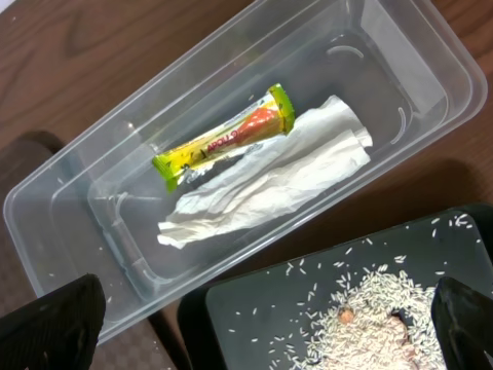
Compared with the jaws, the black tray at pixel 476,252 is off to the right.
Depth-wise, along the approach, the black tray at pixel 476,252 lies in front of the fingers by 151 mm.
